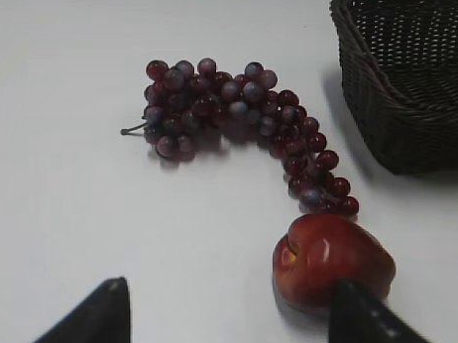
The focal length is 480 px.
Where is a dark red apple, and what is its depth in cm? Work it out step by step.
Position in the image: (333, 259)
Edge pixels: (273, 264), (394, 264)
Apparent size = 394 − 273 = 121 px
True size ≈ 8.5 cm
Depth = focal length × true size / apparent size = 480 × 8.5 / 121 = 33.7 cm
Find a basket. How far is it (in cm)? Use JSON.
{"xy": [442, 109], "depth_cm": 37.8}
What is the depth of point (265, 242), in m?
0.407
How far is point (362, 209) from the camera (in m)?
0.434
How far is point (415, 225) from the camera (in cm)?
42.6
